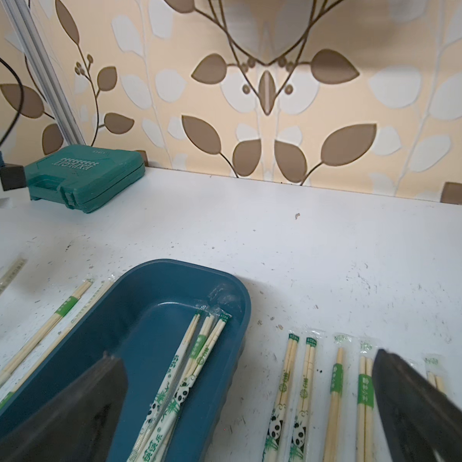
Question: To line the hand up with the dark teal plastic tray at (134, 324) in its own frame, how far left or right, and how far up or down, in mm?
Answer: 140 mm to the left and 160 mm down

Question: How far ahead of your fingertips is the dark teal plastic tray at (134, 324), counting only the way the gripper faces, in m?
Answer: Around 0.175 m

